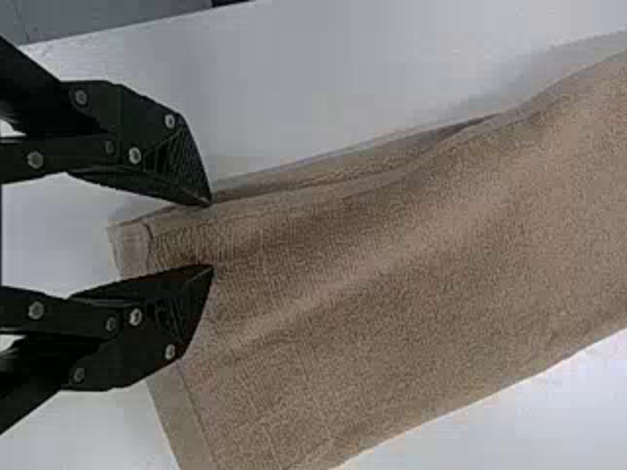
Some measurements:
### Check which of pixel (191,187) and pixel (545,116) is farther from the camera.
pixel (545,116)

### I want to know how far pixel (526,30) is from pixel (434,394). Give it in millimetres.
217 millimetres

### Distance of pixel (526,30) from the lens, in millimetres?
229 millimetres

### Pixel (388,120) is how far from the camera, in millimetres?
229 millimetres

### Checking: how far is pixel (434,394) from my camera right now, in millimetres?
242 millimetres

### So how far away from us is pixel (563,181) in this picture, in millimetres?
240 millimetres

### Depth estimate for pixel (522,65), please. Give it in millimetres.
232 millimetres

